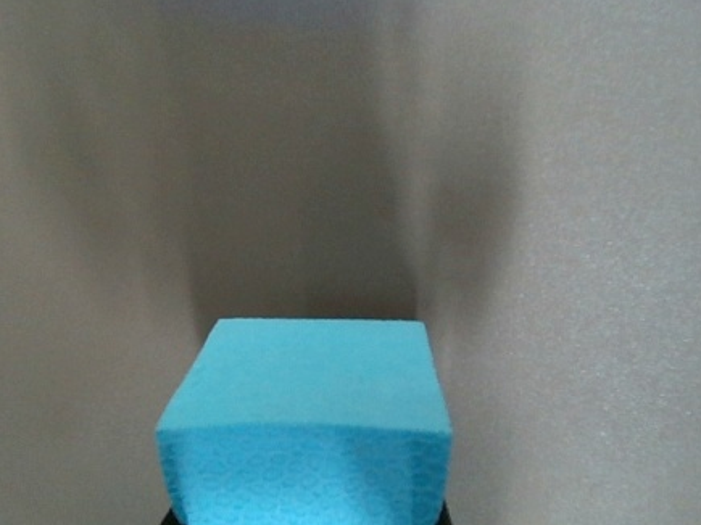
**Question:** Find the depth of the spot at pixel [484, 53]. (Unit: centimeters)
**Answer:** 16.2

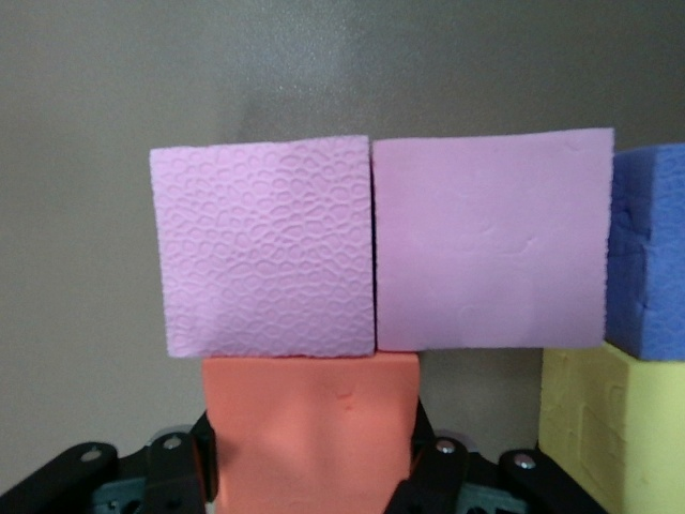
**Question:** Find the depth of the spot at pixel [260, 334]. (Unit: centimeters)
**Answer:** 11.7

